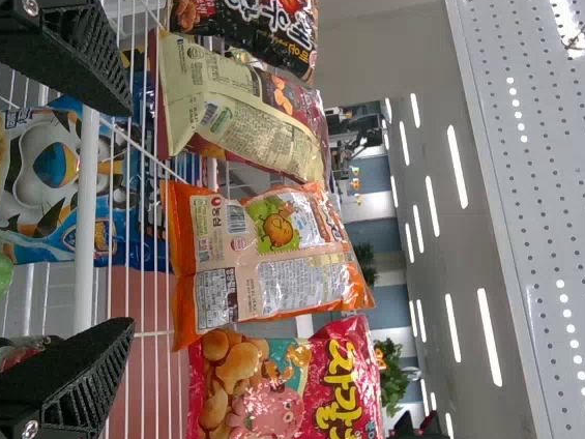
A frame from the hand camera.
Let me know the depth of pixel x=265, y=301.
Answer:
407mm or so.
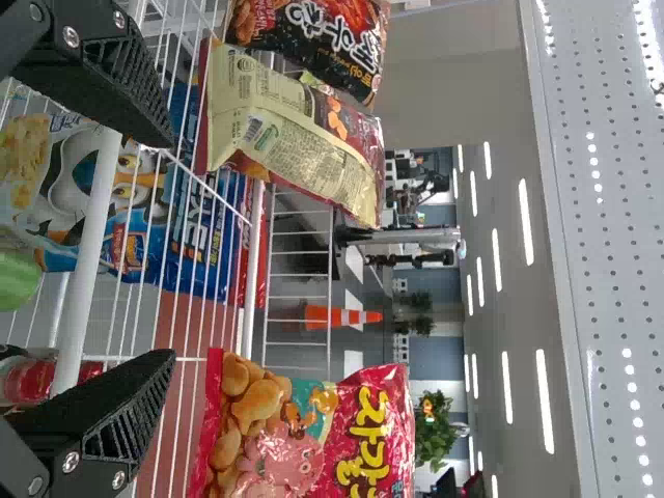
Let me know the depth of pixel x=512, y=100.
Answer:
2031mm or so.
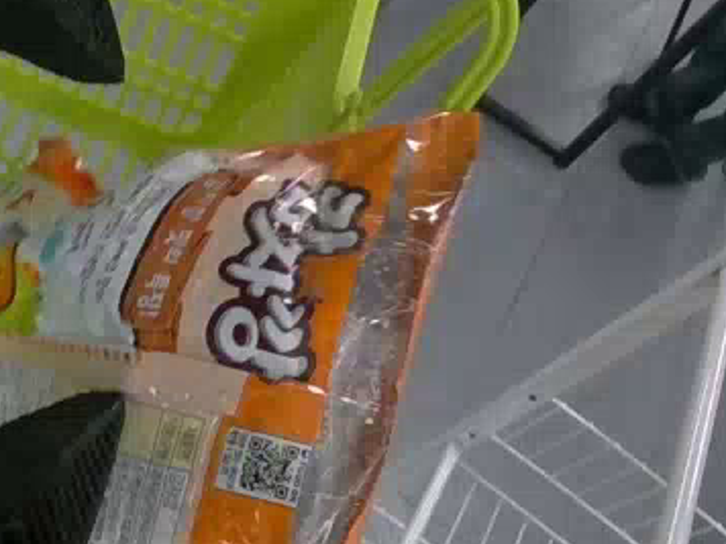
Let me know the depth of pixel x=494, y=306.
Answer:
1613mm or so.
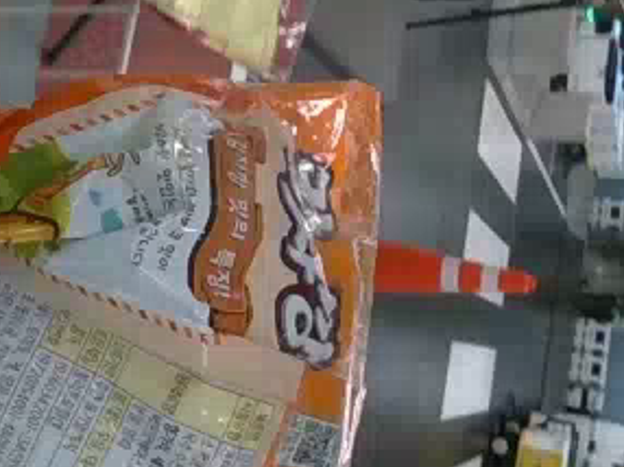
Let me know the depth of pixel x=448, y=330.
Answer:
4950mm or so.
